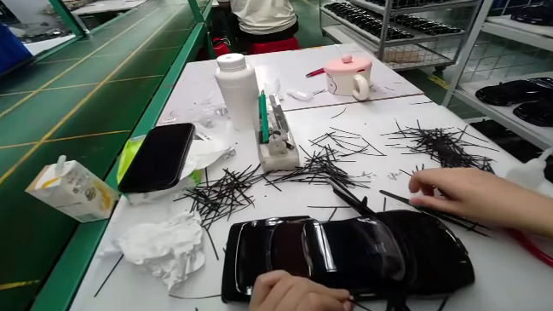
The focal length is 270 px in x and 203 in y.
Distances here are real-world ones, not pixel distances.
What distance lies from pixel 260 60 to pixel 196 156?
1.889 feet

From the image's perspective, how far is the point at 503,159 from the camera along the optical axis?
0.40 meters

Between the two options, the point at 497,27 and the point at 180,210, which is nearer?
the point at 180,210

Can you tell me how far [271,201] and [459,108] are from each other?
1289 millimetres

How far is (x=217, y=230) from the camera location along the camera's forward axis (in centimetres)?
36.9

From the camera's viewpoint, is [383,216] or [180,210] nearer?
[383,216]

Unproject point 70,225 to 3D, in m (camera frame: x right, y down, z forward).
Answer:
(-0.286, 0.124, 0.419)

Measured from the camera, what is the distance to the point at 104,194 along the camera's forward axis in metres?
0.42

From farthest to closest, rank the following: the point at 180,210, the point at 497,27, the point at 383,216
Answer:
the point at 497,27 → the point at 180,210 → the point at 383,216

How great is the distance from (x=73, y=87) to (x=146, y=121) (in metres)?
0.41

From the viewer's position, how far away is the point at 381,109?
1.756 ft

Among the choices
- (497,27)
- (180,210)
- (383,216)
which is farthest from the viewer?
(497,27)

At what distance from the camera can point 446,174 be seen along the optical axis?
0.30 m

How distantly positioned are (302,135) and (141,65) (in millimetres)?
739

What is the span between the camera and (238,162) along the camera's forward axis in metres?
0.45

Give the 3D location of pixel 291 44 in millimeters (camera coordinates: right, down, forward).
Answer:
(96, -962, 1622)

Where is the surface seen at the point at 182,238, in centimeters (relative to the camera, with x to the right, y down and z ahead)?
(-10.7, 12.1, 34.4)

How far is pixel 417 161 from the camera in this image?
1.361ft

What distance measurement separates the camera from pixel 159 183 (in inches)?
15.46

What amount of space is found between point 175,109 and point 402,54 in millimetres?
1769

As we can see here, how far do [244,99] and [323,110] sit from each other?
0.19 m

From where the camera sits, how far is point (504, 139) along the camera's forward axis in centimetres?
92.3

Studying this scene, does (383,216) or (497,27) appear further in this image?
(497,27)
